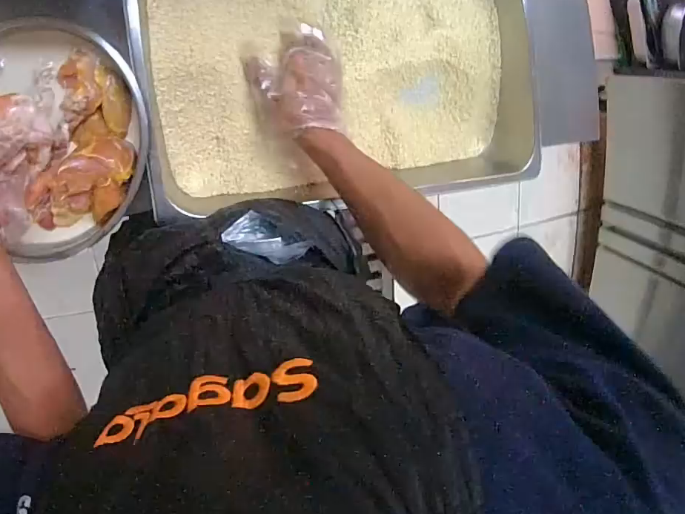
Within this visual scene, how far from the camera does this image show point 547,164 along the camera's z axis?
1736 millimetres

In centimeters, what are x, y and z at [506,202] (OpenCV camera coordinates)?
(67.3, -20.7, 175.2)

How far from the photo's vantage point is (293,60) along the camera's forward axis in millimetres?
499

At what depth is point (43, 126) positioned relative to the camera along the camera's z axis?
14.53 inches

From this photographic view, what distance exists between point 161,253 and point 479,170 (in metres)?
0.479

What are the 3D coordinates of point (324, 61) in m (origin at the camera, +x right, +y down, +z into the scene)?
(-0.014, -0.232, 0.512)

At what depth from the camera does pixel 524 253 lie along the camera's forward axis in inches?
11.79

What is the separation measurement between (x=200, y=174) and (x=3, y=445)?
14.93 inches

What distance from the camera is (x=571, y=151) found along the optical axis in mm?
1769

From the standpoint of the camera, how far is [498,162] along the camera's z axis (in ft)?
2.206

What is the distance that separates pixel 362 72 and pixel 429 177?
0.175 meters

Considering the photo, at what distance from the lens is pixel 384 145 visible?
616mm

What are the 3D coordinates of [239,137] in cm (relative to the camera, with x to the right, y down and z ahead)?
(-12.3, -14.5, 53.1)

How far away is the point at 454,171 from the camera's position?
65.8cm

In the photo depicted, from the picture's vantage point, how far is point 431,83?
61.7 centimetres
